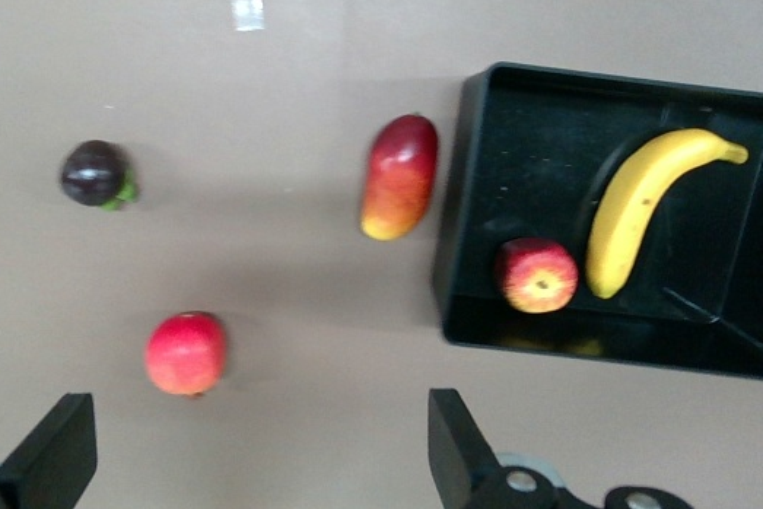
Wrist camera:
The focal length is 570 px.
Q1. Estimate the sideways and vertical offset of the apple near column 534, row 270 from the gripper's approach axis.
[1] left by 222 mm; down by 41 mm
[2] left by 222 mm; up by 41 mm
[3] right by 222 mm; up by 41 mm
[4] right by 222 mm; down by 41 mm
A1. 4

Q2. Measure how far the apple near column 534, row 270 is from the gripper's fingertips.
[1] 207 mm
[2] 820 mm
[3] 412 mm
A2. 3

